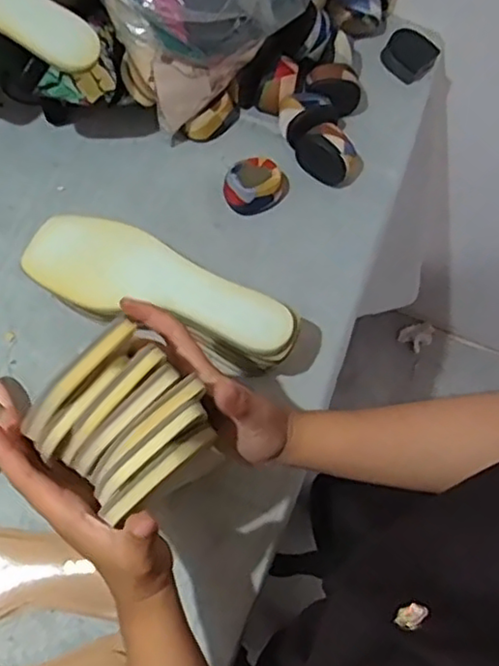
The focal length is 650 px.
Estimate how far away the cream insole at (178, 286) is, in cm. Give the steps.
Opposite edges: (23, 250), (296, 321)
Real span ≈ 24.8 cm
Apparent span = √((296 - 23)² + (321 - 250)²) = 282 px
Distance from the camera = focal length × real span / apparent span = 650 × 24.8 / 282 = 57.2 cm
